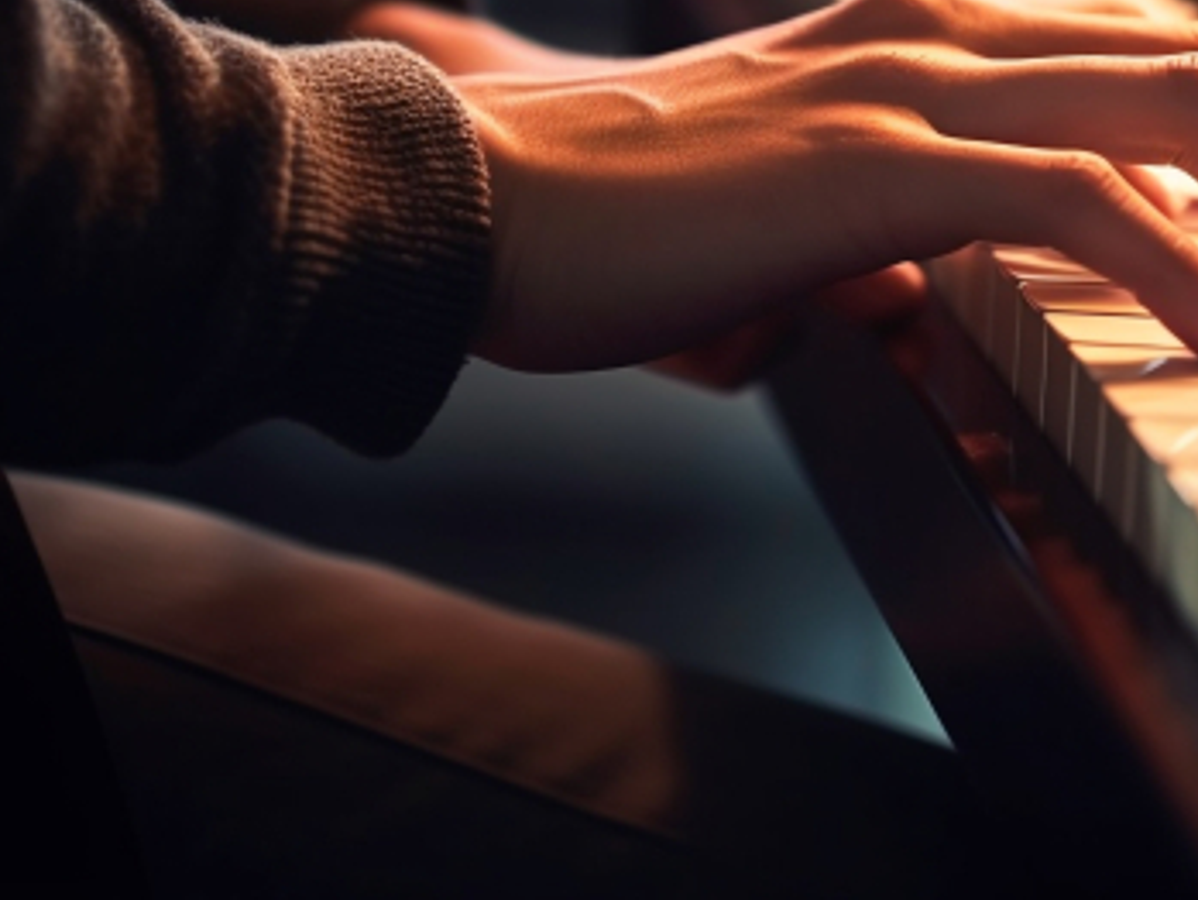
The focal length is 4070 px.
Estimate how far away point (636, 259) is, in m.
0.695
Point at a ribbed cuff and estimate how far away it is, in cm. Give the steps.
Position in the image: (379, 245)
Opposite edges: (375, 455), (382, 46)
Size in the image = sqrt((382 - 375)**2 + (455 - 46)**2) = 409 px
Physical size ~ 6.8 cm
Distance = focal length * physical size / size in the image = 4070 * 6.8 / 409 = 67.7 cm
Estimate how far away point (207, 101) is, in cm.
66.5
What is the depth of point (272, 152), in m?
0.664
